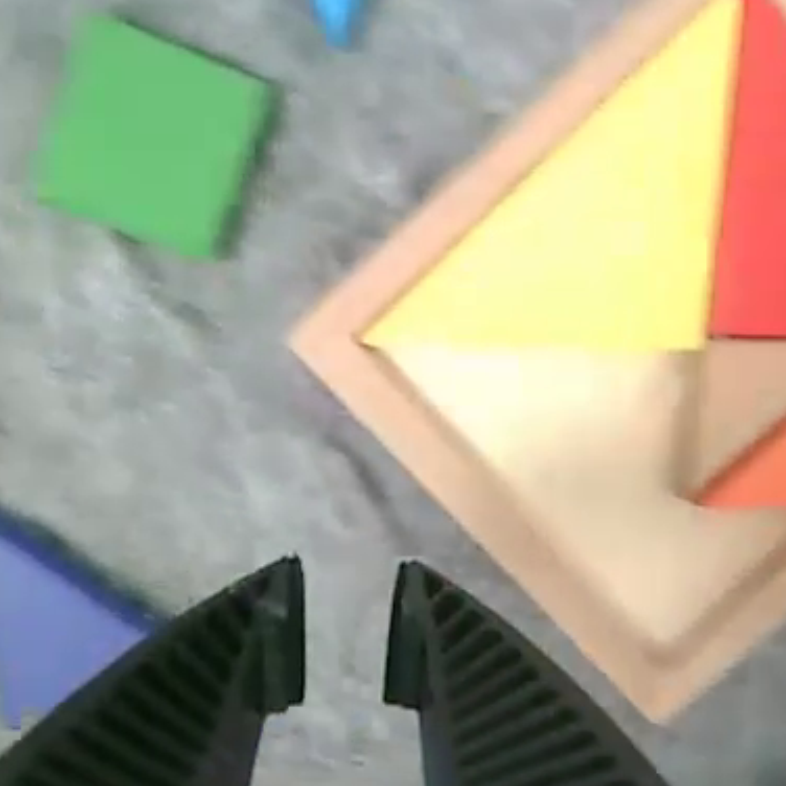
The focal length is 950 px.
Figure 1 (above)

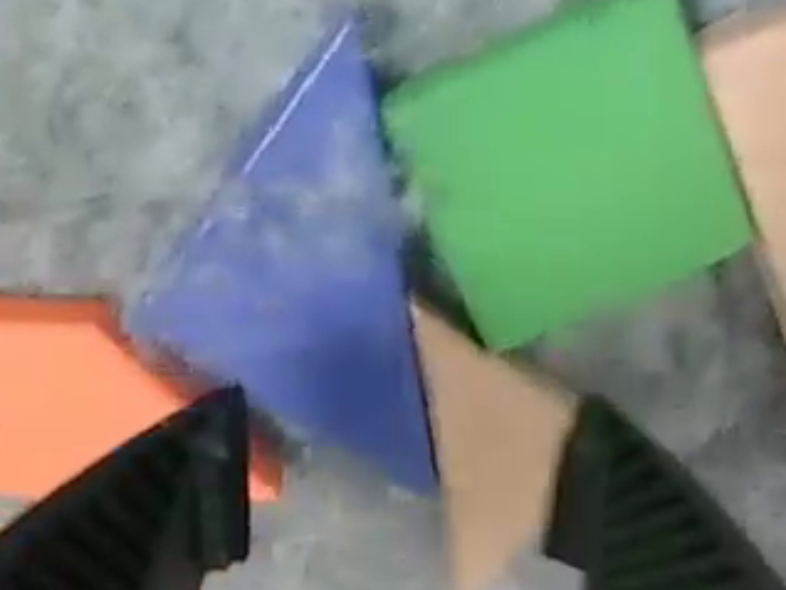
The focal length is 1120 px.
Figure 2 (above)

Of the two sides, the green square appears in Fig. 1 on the left.
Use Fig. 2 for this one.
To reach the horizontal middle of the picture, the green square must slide left.
